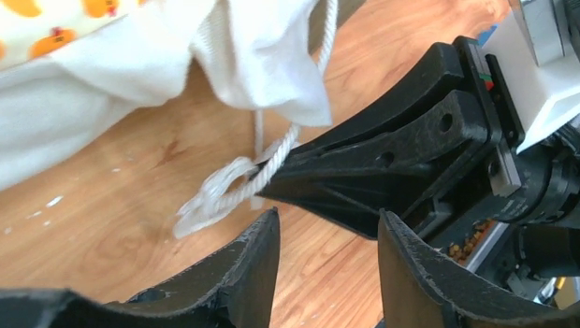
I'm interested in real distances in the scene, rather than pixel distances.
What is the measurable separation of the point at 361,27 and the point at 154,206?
260mm

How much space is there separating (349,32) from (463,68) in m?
0.240

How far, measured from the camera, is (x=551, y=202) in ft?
0.605

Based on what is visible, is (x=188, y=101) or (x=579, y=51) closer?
(x=579, y=51)

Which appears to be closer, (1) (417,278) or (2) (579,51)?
(1) (417,278)

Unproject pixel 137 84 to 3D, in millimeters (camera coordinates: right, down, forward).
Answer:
(-60, -32, 169)

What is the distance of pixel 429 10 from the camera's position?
0.453 meters

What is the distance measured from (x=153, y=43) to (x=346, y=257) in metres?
0.228

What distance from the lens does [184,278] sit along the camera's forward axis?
0.088 metres

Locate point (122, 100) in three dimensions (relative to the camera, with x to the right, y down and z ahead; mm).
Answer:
(-74, -28, 189)

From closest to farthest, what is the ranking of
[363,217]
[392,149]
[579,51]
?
[579,51], [392,149], [363,217]

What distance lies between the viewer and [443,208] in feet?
0.601

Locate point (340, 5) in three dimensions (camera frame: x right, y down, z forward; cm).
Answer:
(3.3, -10.3, 26.0)

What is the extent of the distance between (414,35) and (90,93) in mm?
357

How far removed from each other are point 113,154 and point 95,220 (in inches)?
1.71

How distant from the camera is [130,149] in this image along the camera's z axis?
281 mm

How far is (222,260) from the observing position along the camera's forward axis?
0.321 ft

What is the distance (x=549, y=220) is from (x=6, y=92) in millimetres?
241

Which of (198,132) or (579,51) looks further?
(198,132)

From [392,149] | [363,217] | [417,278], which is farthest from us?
[363,217]

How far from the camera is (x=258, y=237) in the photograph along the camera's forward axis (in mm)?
111

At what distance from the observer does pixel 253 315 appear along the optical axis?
0.325 feet

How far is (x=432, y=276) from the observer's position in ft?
0.277
